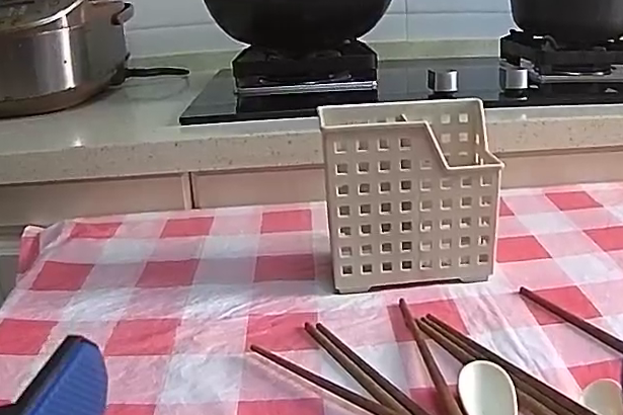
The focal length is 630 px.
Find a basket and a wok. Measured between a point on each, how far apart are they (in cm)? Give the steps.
Basket: at (415, 173), depth ≈ 50.0 cm
Wok: at (297, 22), depth ≈ 88.2 cm
Offset in the image plane ≈ 25.3 cm
Depth offset = 88.2 - 50.0 = 38.2 cm
Distance = sqrt(offset in the image plane^2 + depth offset^2) = sqrt(25.3^2 + 38.2^2) = 45.8 cm
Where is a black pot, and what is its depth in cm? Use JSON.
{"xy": [578, 0], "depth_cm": 91.3}
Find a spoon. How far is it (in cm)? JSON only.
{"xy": [488, 397], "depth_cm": 36.4}
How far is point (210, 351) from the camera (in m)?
0.443
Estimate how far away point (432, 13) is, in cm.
127.6
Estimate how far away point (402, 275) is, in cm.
52.8
